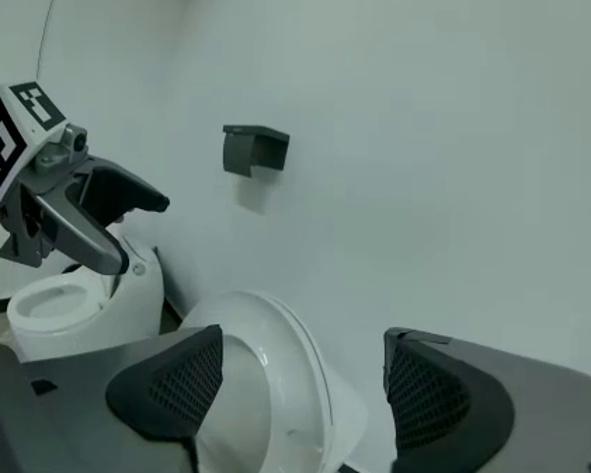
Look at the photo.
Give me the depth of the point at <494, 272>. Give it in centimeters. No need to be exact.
30 cm, roughly.
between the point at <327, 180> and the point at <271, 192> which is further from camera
The point at <271, 192>, by depth.
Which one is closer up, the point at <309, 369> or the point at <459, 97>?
That's the point at <309, 369>.
